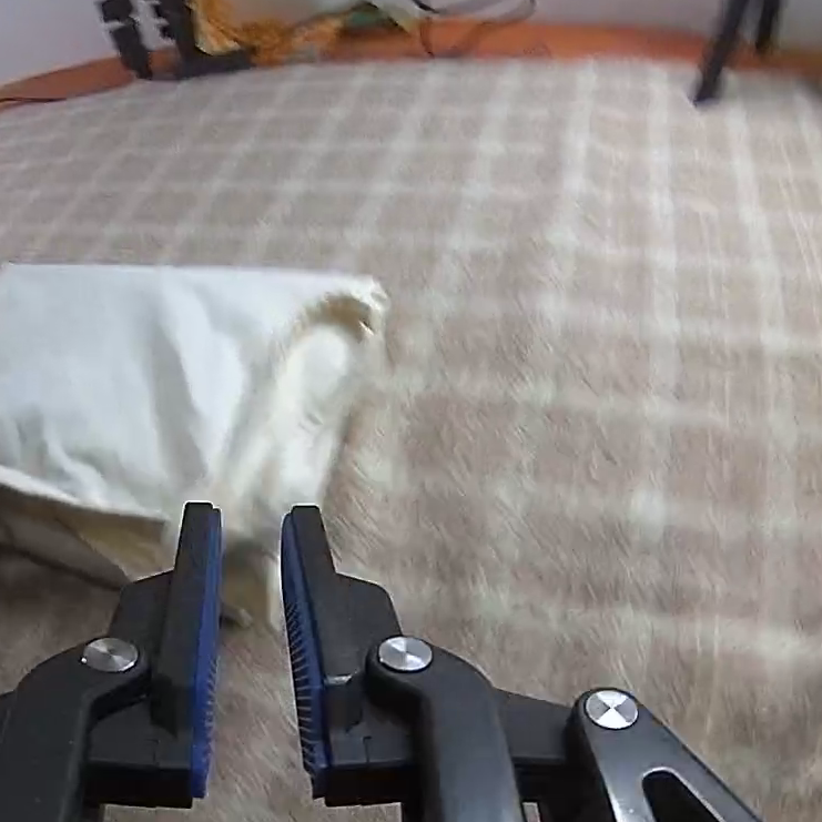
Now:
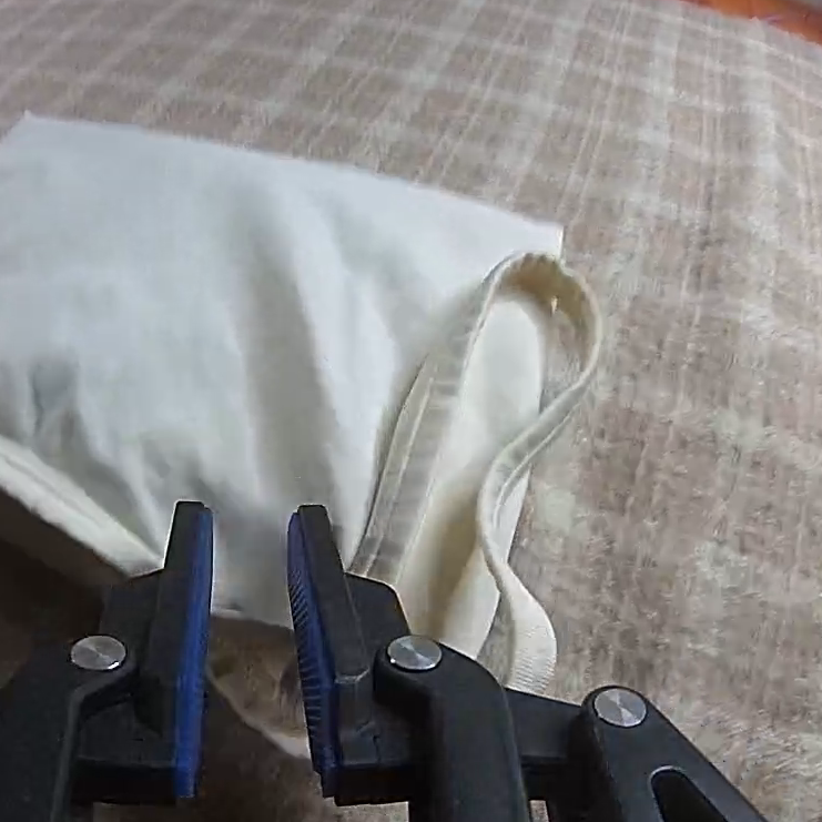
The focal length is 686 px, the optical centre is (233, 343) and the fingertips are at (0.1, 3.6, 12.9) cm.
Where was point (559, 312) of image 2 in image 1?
[372, 333]
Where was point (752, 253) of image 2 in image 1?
[552, 261]
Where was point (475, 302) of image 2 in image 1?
[297, 338]
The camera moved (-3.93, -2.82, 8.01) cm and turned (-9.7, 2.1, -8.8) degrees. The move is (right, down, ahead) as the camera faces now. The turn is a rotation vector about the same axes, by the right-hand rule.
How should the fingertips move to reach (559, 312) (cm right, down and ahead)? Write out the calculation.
In image 1: (372, 333)
Lens distortion: too large to triangulate
Depth ~ 16.1 cm
Right of the camera ~ 8.3 cm
Down from the camera ~ -0.8 cm
From the fingertips = (right, down, depth) - fingertips = (8.3, -0.8, 16.1) - (0.1, 3.6, 12.9) = (8.2, -4.4, 3.2) cm
Is that point where the fingertips would close? no
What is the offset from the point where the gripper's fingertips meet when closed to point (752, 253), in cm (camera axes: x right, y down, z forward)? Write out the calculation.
In image 1: (552, 261)
Lens distortion: too large to triangulate
Depth ~ 17.2 cm
Right of the camera ~ 16.7 cm
Down from the camera ~ -2.9 cm
From the fingertips = (right, down, depth) - fingertips = (16.7, -2.9, 17.2) - (0.1, 3.6, 12.9) = (16.6, -6.5, 4.3) cm
Is that point where the fingertips would close? no
